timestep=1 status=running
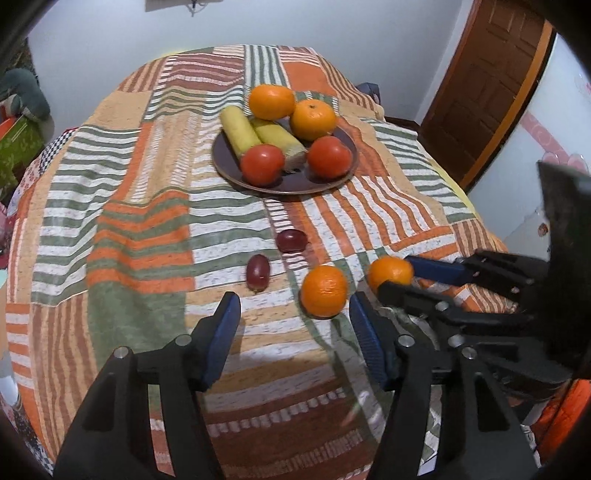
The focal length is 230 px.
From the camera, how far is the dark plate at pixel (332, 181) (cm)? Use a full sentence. In camera coordinates, the dark plate at pixel (332, 181) has a depth of 25.2 centimeters.
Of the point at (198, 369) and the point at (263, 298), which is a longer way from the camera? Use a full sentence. Looking at the point at (198, 369) and the point at (263, 298), the one further back is the point at (263, 298).
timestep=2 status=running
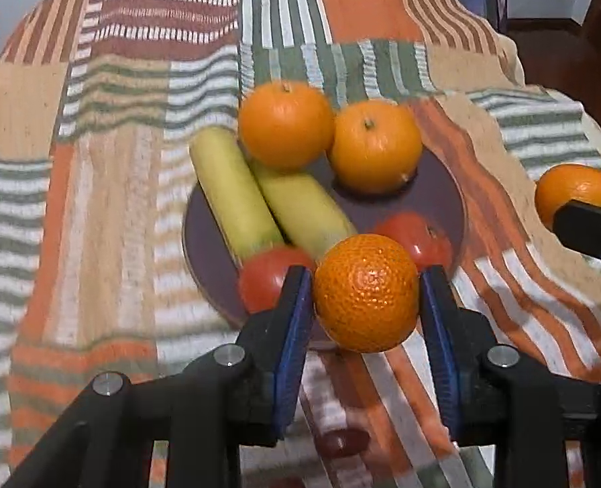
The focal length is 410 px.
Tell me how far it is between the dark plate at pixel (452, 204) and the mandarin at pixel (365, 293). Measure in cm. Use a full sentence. A string stretched from the dark plate at pixel (452, 204) to the mandarin at pixel (365, 293) would measure 18.6 centimeters.
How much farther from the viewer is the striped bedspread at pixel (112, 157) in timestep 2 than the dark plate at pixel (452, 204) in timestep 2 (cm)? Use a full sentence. The depth gap between the dark plate at pixel (452, 204) in timestep 2 and the farther striped bedspread at pixel (112, 157) in timestep 2 is 4.2 centimeters.
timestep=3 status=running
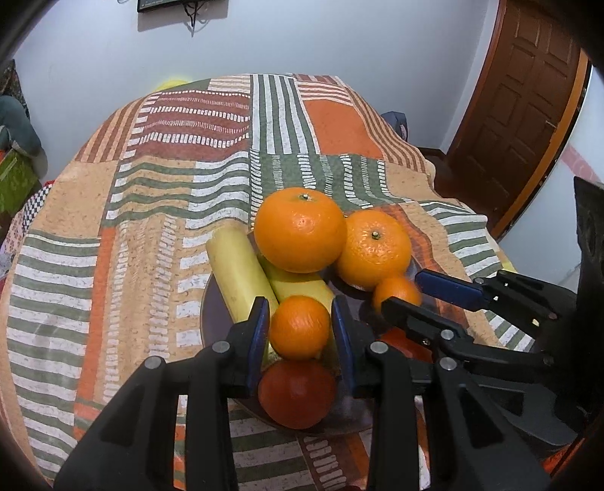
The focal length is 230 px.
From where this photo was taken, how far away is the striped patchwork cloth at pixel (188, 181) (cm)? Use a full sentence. The striped patchwork cloth at pixel (188, 181) sits 25.6 centimeters from the camera.
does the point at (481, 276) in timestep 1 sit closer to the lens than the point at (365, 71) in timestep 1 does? yes
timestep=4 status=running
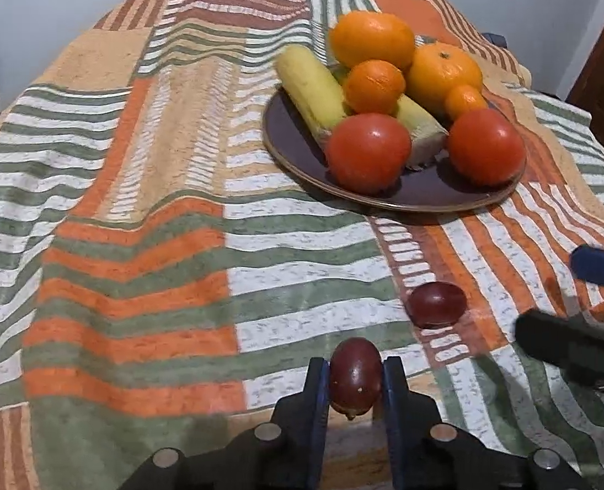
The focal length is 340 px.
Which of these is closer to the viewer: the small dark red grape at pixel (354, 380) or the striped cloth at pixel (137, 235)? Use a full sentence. Checking the small dark red grape at pixel (354, 380) against the striped cloth at pixel (137, 235), the one with less depth is the small dark red grape.
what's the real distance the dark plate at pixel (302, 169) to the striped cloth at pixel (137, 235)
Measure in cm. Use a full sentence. Measured point to point, the dark plate at pixel (302, 169) and the striped cloth at pixel (137, 235) are 10.4 centimeters apart.
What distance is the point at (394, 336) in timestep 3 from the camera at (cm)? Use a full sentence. Along the camera's viewing axis, the point at (394, 336) in timestep 3 is 13.2 centimeters out.
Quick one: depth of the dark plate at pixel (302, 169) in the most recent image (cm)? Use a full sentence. The dark plate at pixel (302, 169) in the most recent image lies at roughly 19.7 centimeters from the camera.
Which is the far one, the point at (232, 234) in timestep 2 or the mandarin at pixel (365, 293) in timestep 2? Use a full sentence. Checking the point at (232, 234) in timestep 2 against the mandarin at pixel (365, 293) in timestep 2, the farther from the camera turns out to be the point at (232, 234) in timestep 2.
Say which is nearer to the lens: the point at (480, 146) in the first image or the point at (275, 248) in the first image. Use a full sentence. Weighing the point at (480, 146) in the first image against the point at (275, 248) in the first image for camera distance, the nearer is the point at (275, 248) in the first image.
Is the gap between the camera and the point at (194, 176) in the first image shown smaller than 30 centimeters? yes
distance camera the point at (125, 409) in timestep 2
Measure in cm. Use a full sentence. The distance between the camera and the point at (125, 409) in timestep 2 comes out to 7.2 centimeters.
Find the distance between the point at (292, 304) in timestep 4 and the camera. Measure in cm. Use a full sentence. The camera is separated from the point at (292, 304) in timestep 4 by 14.4 centimeters.
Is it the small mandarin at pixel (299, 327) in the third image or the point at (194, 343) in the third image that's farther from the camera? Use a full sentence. For the small mandarin at pixel (299, 327) in the third image versus the point at (194, 343) in the third image, the deeper object is the point at (194, 343) in the third image.
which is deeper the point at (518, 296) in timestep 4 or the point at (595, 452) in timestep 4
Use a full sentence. Depth comparison of the point at (518, 296) in timestep 4 and the point at (595, 452) in timestep 4: the farther is the point at (518, 296) in timestep 4.
